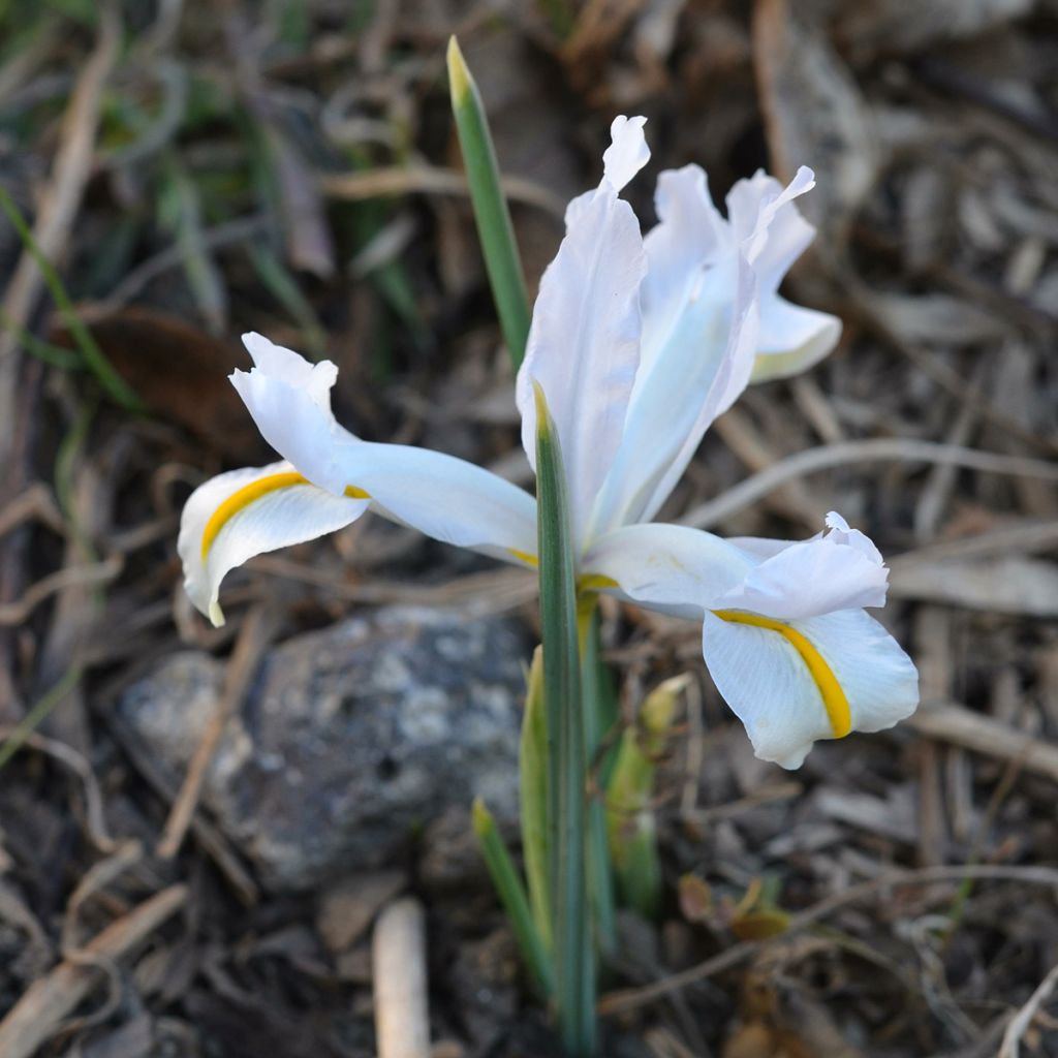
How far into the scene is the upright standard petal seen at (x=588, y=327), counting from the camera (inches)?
around 6.4 inches
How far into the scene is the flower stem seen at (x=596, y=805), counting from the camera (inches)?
around 7.4 inches
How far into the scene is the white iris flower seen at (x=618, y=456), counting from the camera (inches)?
around 6.9 inches
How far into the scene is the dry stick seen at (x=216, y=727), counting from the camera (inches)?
around 8.7 inches
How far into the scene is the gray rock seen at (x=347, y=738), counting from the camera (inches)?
around 8.4 inches
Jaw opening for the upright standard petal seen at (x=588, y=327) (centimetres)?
around 1.0 centimetres
